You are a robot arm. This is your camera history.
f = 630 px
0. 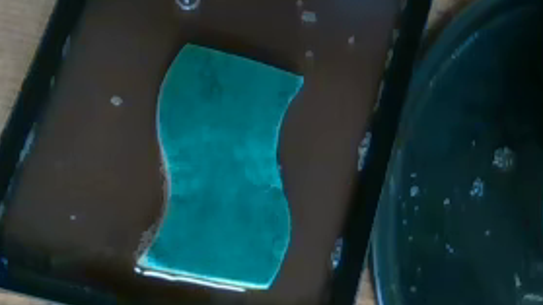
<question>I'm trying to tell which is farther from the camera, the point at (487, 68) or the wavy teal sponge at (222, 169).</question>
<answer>point at (487, 68)</answer>
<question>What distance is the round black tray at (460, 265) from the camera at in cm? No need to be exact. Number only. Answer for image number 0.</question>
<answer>37</answer>
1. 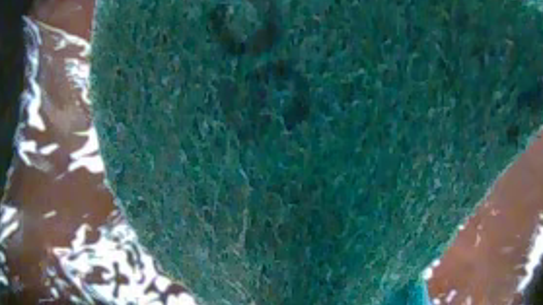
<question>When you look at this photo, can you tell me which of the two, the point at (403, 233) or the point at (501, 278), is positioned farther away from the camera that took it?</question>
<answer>point at (501, 278)</answer>
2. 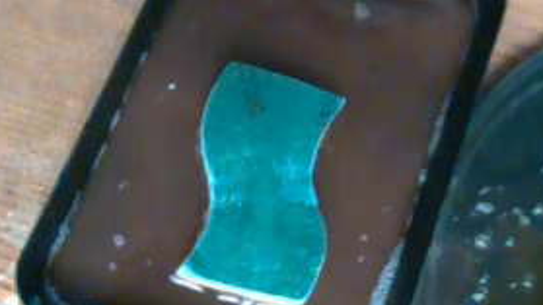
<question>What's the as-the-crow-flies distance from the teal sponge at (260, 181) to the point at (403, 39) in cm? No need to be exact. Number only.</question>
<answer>12</answer>
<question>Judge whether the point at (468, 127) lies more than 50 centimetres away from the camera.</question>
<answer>No</answer>
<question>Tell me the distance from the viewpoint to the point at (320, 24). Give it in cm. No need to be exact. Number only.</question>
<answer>37</answer>
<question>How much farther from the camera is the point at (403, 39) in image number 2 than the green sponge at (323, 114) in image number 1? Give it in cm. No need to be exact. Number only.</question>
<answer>30</answer>
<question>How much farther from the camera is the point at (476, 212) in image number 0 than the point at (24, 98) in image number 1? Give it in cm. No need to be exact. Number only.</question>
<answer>17</answer>
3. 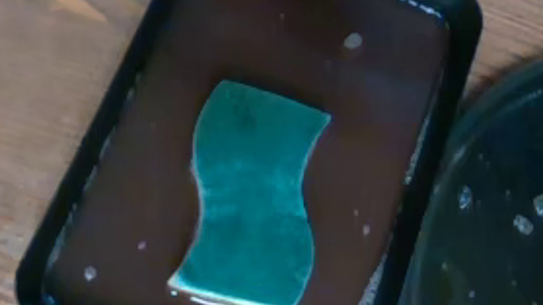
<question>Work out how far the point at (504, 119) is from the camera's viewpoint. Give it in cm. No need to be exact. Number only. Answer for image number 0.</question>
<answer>39</answer>
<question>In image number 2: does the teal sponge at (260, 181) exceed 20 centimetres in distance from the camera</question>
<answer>Yes</answer>
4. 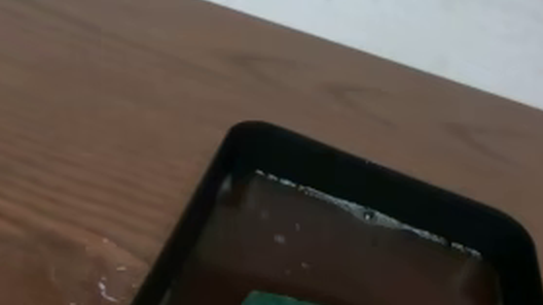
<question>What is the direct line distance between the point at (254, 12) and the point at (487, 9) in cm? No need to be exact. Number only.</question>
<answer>21</answer>
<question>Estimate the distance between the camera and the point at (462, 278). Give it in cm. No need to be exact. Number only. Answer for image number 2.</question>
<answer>36</answer>
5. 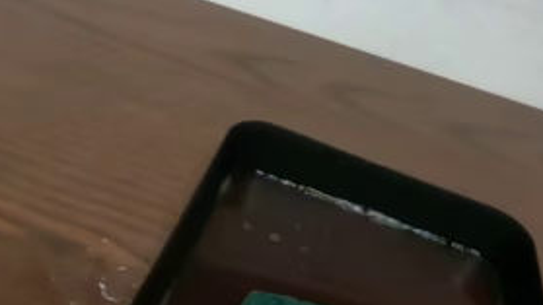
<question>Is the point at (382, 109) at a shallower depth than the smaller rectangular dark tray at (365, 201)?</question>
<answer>No</answer>
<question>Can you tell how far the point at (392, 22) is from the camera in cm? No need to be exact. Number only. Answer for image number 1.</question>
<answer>8</answer>
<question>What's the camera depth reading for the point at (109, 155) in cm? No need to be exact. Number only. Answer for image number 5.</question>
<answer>37</answer>
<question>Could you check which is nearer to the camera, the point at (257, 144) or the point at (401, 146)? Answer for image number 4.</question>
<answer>point at (257, 144)</answer>
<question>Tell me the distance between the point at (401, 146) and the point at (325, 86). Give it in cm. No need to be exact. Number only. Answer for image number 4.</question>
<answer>8</answer>
